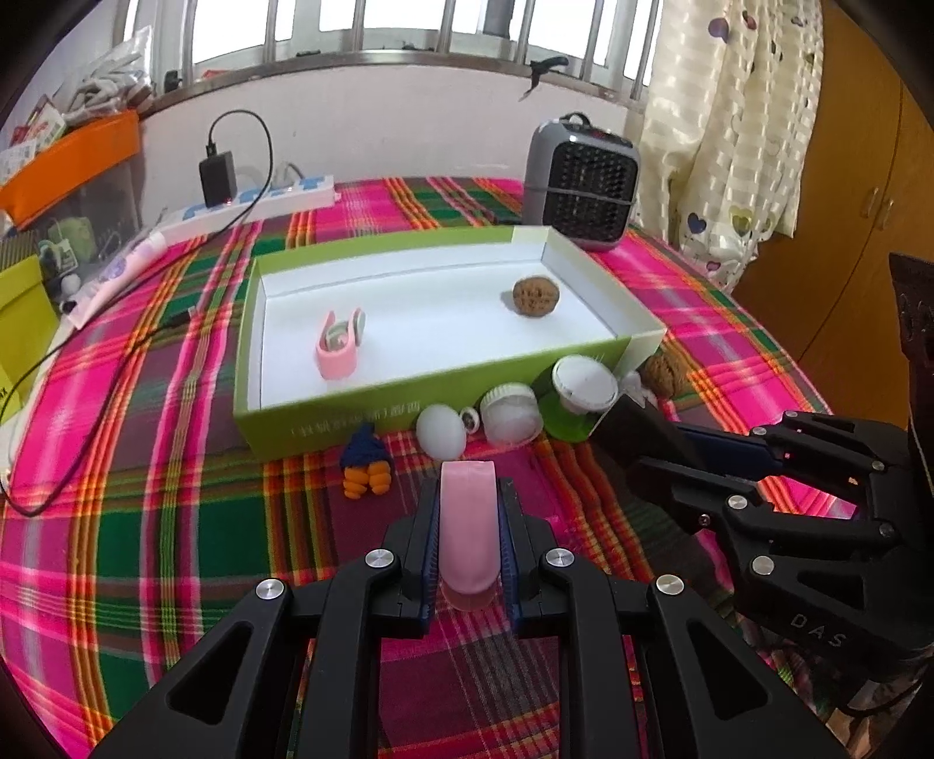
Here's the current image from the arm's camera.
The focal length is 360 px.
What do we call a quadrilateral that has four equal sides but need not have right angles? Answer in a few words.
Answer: A rhombus
how wide the small white jar at (512, 412) is? Report lengths in mm.
Answer: 26 mm
which one is more distant the pink clip at (339, 345) or the small white jar at (512, 412)
Answer: The pink clip
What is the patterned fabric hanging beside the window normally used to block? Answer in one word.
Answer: Light
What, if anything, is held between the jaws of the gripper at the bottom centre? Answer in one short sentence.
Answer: The gripper is holding a smooth pink object with a rounded end.
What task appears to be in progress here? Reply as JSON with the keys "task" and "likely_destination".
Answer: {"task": "moving small objects with a gripper", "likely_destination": "shallow green and white box"}
